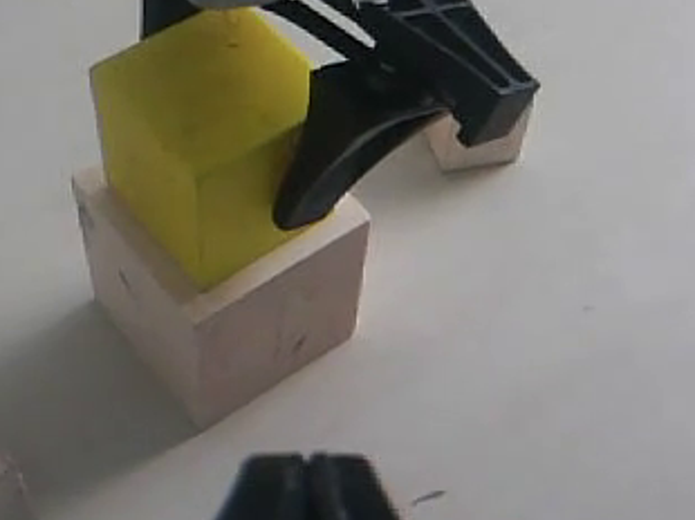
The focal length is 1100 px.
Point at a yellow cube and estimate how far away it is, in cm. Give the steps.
Location: (202, 104)
Edge pixels: (161, 31), (275, 247)
Apparent span = sqrt((275 - 161)^2 + (247 - 31)^2) = 244 px
Real span ≈ 8.1 cm
Distance = focal length * real span / apparent span = 1100 * 8.1 / 244 = 36.5 cm
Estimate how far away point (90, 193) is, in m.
0.399
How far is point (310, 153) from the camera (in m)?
0.341
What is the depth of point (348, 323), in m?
0.448
